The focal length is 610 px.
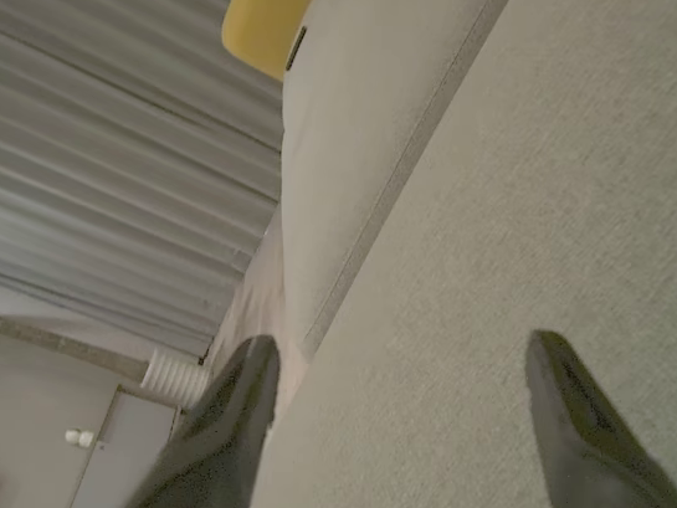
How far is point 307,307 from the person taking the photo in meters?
0.741

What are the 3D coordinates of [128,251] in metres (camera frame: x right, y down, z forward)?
(-1.379, -0.008, 4.198)

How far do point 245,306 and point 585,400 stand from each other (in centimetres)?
364.6

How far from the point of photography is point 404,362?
300mm

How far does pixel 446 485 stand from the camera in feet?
0.747

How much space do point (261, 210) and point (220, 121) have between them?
0.617 metres

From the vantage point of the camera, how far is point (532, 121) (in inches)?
11.18

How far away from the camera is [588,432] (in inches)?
3.05

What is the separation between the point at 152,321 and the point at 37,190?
1.102 metres

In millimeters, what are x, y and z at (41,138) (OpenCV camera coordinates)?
(-1766, -682, 3877)

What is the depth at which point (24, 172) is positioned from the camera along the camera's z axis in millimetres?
3951

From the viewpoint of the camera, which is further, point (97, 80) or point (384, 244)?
point (97, 80)

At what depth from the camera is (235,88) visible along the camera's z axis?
3.855m

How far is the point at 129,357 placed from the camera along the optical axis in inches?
149.71

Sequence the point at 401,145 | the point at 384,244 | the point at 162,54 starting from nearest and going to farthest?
the point at 384,244 < the point at 401,145 < the point at 162,54

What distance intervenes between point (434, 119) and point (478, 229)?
38.3 cm

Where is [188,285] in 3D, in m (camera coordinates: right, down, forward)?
(-1.027, 0.221, 4.321)

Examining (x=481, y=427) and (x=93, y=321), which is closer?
(x=481, y=427)

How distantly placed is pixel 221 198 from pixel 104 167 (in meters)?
0.716

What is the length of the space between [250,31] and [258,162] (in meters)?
1.233

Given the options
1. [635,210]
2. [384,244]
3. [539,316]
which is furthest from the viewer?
[384,244]

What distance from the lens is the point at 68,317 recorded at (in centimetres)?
420.8

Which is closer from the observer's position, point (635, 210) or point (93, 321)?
point (635, 210)
